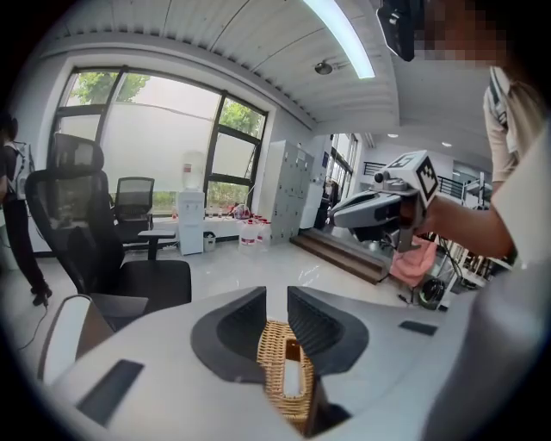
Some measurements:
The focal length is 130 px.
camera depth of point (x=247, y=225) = 1.9 m
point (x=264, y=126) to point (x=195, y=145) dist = 1.4 m
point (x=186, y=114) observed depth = 1.4 m
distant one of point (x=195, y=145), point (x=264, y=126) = point (x=264, y=126)
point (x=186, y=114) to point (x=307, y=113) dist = 2.5 m
